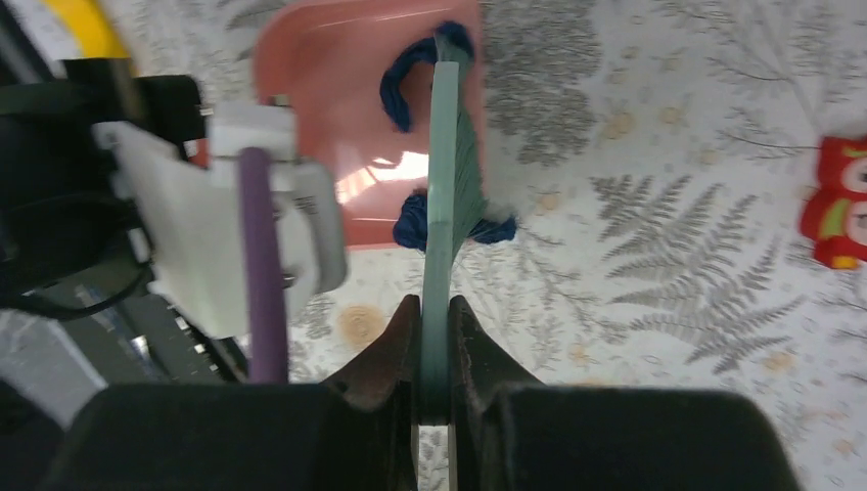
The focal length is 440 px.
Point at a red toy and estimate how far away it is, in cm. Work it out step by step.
Position in the image: (835, 210)
Edge pixels: (833, 137), (833, 268)
Size in pixels = 268 - 137 = 131 px
True size ≈ 7.0 cm
Distance = focal length * true size / size in pixels = 440 * 7.0 / 131 = 23.5 cm
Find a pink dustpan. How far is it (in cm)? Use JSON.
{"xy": [332, 41], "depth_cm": 26.5}
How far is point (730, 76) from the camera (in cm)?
23.2
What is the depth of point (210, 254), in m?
0.12
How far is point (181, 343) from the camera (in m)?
0.37
